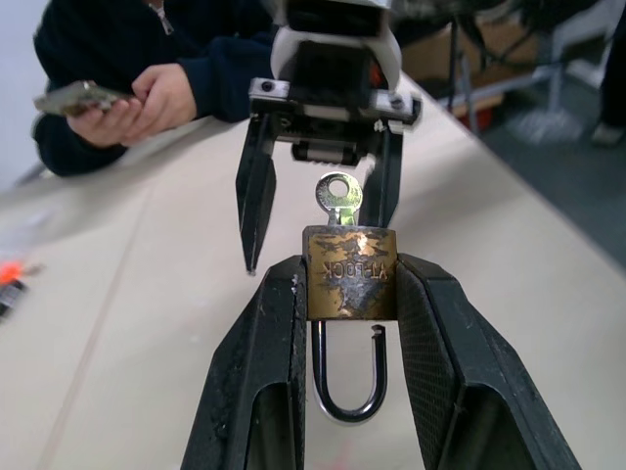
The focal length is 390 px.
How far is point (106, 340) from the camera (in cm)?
32.9
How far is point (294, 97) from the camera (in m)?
0.156
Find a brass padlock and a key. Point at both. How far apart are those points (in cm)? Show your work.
Brass padlock: at (350, 273), depth ≈ 9.9 cm
Key: at (337, 196), depth ≈ 12.0 cm
Difference across the image ≈ 2.2 cm
Depth difference = 12.0 - 9.9 = 2.1 cm
Straight-line distance = √(difference across the image² + depth difference²) = √(2.2² + 2.1²) = 3.0 cm
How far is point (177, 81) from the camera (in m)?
0.573
